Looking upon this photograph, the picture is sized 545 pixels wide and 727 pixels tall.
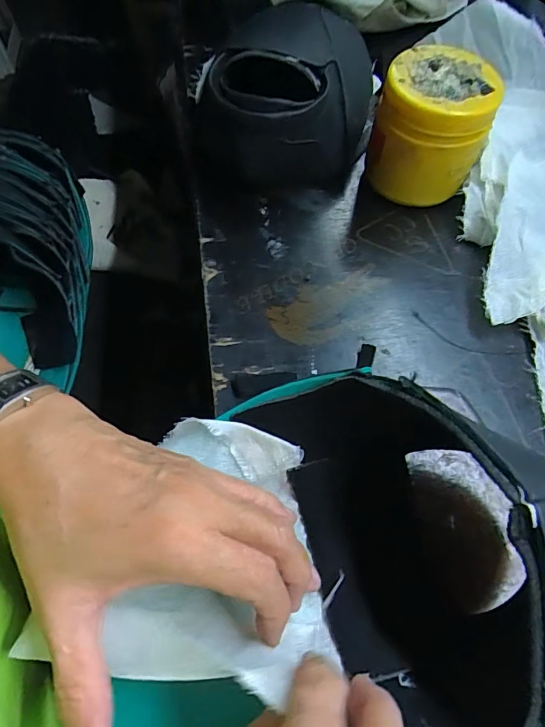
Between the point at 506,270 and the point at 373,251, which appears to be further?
the point at 373,251

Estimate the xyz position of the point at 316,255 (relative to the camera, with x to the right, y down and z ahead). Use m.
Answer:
(0.037, -0.091, 0.386)

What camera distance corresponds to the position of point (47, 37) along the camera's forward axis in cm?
95.8

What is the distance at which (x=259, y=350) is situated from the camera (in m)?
0.343

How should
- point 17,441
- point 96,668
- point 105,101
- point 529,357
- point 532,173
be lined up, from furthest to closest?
point 105,101 → point 532,173 → point 529,357 → point 17,441 → point 96,668

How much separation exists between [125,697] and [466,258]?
0.386 m

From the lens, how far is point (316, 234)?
0.400 metres

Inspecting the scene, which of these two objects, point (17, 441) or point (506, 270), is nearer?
point (17, 441)

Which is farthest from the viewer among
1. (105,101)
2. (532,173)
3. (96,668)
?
(105,101)

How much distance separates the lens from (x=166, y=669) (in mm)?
188

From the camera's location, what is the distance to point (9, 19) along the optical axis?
6.890 ft

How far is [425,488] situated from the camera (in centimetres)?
27.9

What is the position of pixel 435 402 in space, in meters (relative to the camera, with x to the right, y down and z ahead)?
(0.073, 0.018, 0.205)

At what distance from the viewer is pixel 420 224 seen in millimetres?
406

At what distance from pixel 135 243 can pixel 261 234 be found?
34.8 centimetres

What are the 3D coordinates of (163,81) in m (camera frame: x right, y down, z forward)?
(-0.274, -0.705, 1.144)

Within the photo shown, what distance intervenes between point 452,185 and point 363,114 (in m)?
0.104

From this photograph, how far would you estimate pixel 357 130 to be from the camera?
418 millimetres

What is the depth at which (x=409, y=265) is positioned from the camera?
38.9 cm

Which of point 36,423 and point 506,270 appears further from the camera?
point 506,270

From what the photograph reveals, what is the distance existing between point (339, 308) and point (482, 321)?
113 millimetres

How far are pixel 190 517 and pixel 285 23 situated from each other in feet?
1.686

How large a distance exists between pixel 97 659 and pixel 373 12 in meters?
0.569
